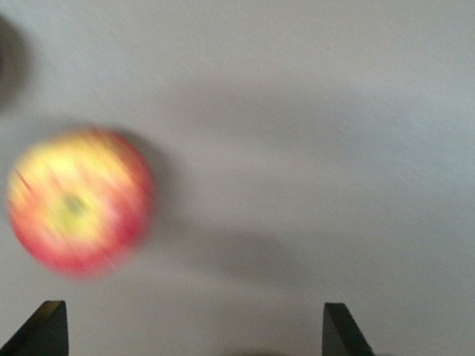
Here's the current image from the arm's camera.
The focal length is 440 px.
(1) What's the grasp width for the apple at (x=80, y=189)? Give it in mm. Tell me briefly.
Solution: About 69 millimeters, judging by the image.
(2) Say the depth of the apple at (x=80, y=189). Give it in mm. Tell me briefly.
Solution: Somewhere near 203 millimeters.
